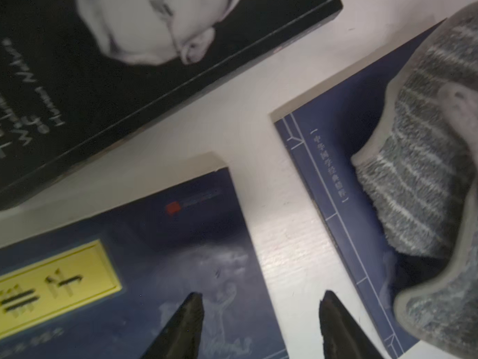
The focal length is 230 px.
Splitting the image down the middle and listing items per half, on which half's list, left or right, does the blue book at 56,307 not appear? Format: JSON Answer: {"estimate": "right"}
If a horizontal line swept down the image from its top edge, which would it touch first, the blue book at 56,307 or the glossy black softcover book at 72,51? Format: JSON Answer: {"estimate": "the glossy black softcover book"}
